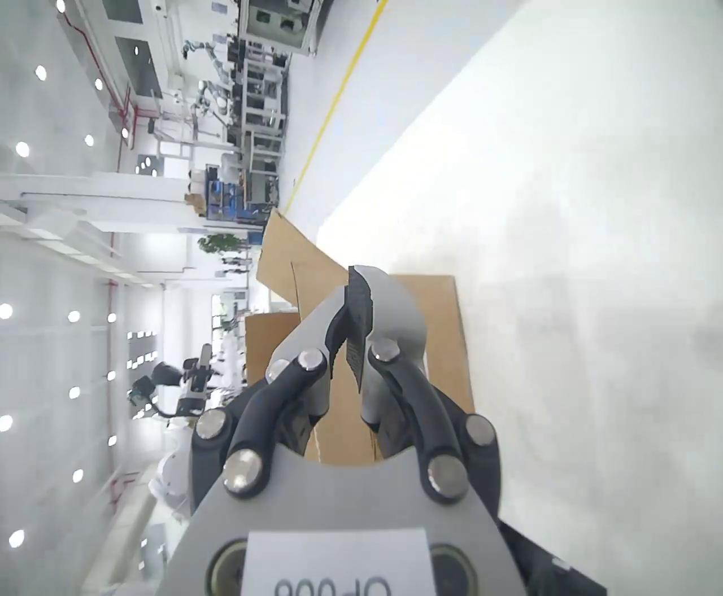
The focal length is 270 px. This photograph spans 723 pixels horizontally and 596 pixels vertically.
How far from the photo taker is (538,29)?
0.814 ft

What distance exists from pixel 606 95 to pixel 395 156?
35.3cm

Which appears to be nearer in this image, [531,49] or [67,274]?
[531,49]

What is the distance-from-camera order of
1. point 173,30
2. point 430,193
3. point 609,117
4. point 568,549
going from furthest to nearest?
point 173,30 > point 430,193 > point 568,549 > point 609,117

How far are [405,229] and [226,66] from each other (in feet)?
19.955

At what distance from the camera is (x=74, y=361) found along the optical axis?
5.678 meters

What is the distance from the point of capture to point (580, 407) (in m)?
0.237

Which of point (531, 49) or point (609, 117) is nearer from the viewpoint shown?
point (609, 117)

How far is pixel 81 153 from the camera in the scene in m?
5.445

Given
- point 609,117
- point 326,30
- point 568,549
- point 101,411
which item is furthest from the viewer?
point 101,411

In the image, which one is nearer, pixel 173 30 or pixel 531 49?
pixel 531 49

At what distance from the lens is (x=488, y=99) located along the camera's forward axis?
0.315 m

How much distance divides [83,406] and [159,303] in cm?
291.3

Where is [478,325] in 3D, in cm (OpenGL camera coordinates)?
(16.8, -4.6, -35.0)

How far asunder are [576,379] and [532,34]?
356 millimetres

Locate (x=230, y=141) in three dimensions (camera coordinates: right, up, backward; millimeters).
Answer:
(-2449, 3067, -5451)

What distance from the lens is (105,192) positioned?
5.068m

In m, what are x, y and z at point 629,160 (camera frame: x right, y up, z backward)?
(0.225, 0.105, -0.194)

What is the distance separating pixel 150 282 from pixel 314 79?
6841 mm

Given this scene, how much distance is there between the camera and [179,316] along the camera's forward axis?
7.273 meters

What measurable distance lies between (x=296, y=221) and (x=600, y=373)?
4.194 metres

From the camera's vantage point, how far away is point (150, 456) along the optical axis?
6977 mm

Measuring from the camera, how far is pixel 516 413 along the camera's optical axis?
0.299 meters
